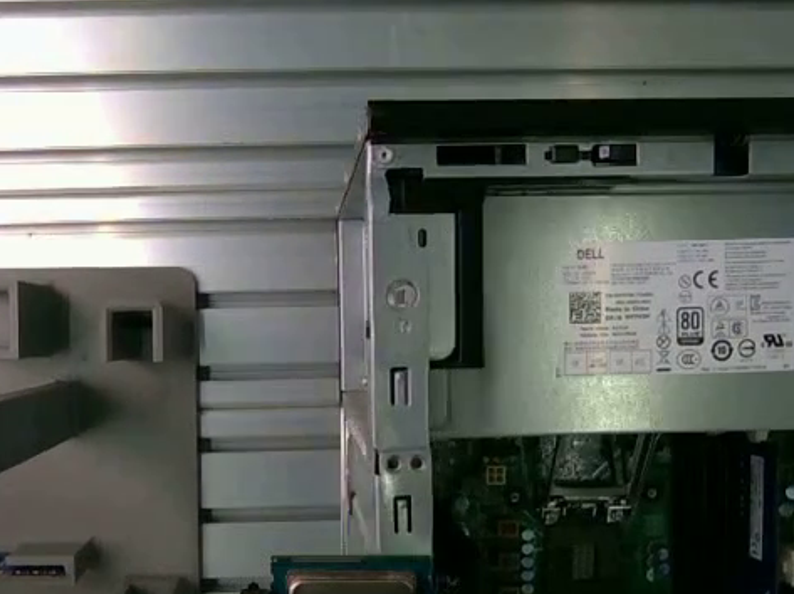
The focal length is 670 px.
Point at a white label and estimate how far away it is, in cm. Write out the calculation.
Position in the image: (652, 306)
Endpoints: (678, 242), (680, 373)
Size in the image = √((680 − 678)² + (373 − 242)²) = 131 px
Physical size ≈ 4.2 cm
Depth = focal length × physical size / size in the image = 670 × 4.2 / 131 = 21.5 cm
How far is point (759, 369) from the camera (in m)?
0.212
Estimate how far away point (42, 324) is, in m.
0.343
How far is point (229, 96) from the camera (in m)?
0.359
